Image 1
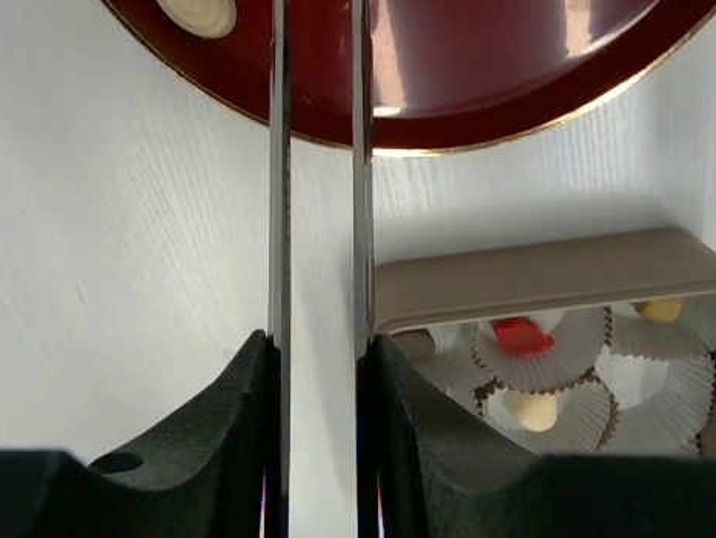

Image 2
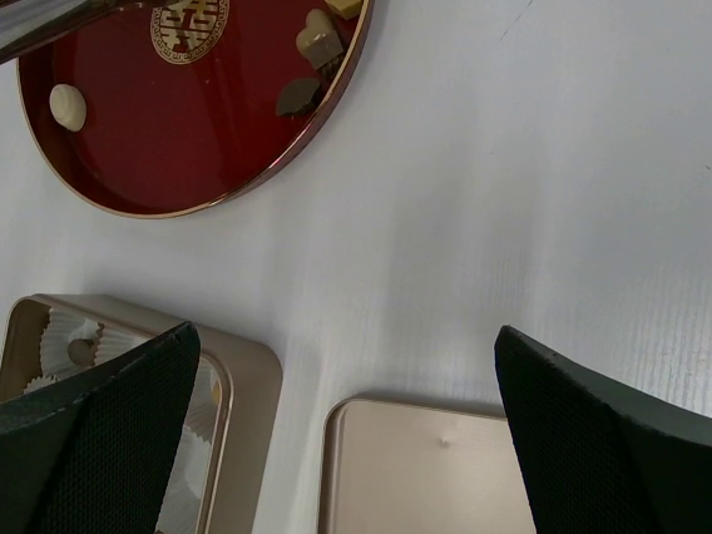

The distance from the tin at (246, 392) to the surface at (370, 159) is 155 mm.
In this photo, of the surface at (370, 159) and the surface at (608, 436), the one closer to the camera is the surface at (608, 436).
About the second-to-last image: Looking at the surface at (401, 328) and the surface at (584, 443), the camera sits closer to the surface at (401, 328).
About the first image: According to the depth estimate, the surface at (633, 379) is 353 mm from the camera.
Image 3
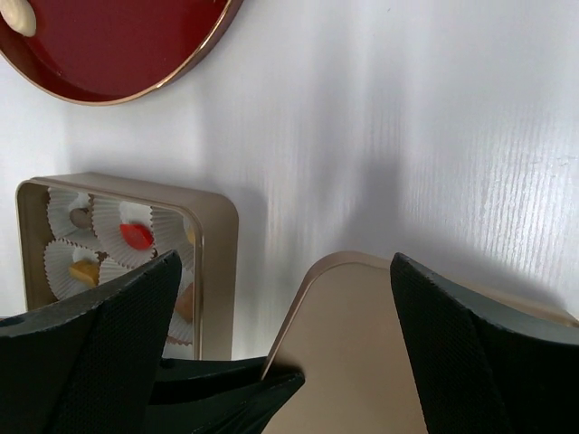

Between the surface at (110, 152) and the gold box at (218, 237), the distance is 148 mm.
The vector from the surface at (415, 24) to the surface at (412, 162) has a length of 88 mm.
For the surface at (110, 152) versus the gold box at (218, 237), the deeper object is the surface at (110, 152).
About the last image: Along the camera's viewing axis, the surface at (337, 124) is 255 mm out.
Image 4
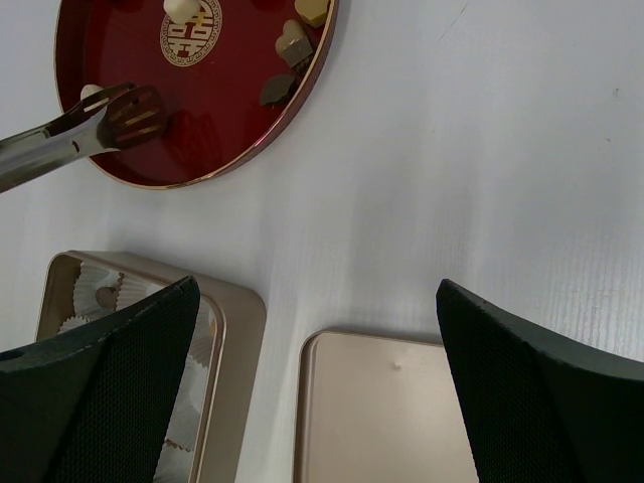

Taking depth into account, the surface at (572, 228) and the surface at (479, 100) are 101 mm apart.
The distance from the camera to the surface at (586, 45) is 237 mm.
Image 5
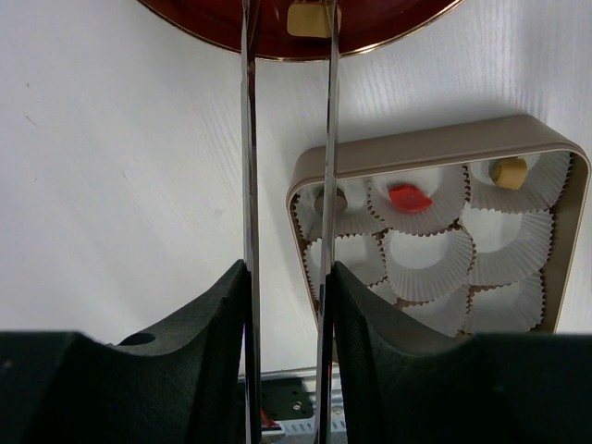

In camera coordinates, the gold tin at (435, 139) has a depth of 244 mm.
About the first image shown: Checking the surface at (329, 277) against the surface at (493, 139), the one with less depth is the surface at (493, 139).
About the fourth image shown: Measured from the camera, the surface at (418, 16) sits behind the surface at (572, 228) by 43 mm.
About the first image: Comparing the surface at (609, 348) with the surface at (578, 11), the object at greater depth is the surface at (609, 348).
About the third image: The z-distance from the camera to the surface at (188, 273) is 314 mm.
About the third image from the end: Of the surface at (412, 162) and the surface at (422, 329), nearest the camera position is the surface at (422, 329).
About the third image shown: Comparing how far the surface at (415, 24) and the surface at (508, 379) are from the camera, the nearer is the surface at (508, 379).
